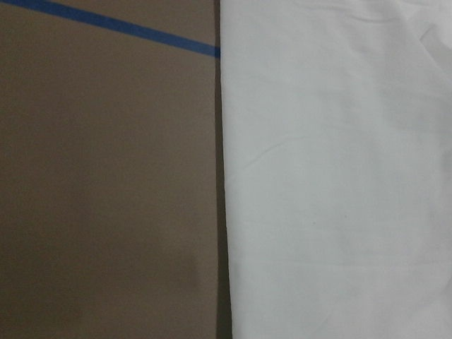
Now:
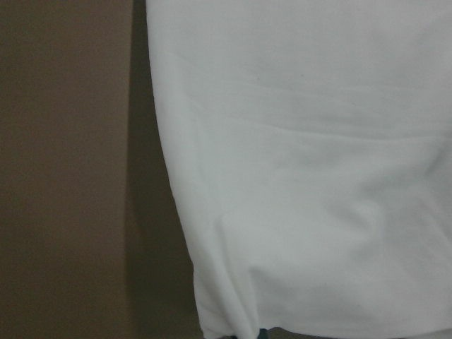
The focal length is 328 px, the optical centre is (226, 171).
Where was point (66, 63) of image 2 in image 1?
[166, 225]
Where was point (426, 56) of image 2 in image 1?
[435, 190]
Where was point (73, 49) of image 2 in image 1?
[172, 211]
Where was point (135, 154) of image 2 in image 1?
[222, 303]
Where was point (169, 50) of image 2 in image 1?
[245, 205]
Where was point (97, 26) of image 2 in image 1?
[189, 189]
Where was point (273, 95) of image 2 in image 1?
[325, 239]
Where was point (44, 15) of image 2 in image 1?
[149, 182]
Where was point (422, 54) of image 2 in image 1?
[431, 189]
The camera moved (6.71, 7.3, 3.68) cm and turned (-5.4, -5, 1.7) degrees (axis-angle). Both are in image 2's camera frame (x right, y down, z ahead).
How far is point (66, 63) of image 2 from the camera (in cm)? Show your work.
In image 1: (166, 225)
Lens distortion: small
With the camera's turn undone = (166, 225) rotated by (5.4, 5, -1.7) degrees = (197, 194)
Parallax in x = 197 - 66 = 131 px
Pixels from centre = 197 - 226 = -29 px
Depth = (focal length · move right - pixels from centre · move ahead) / parallax = (328 · 6.71 - (-29) · 3.68) / 131 = (2200.88 - (-106.72)) / 131 = 2307.6 / 131 = 17.6 cm
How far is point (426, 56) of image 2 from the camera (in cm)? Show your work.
In image 1: (435, 190)
Lens distortion: small
With the camera's turn undone = (435, 190) rotated by (5.4, 5, -1.7) degrees = (478, 152)
Parallax in y = 152 - 56 = 96 px
Pixels from centre = 152 - 171 = -19 px
Depth = (focal length · move down - pixels from centre · move ahead) / parallax = (328 · 7.3 - (-19) · 3.68) / 96 = (2394.4 - (-69.92)) / 96 = 2464.32 / 96 = 25.7 cm
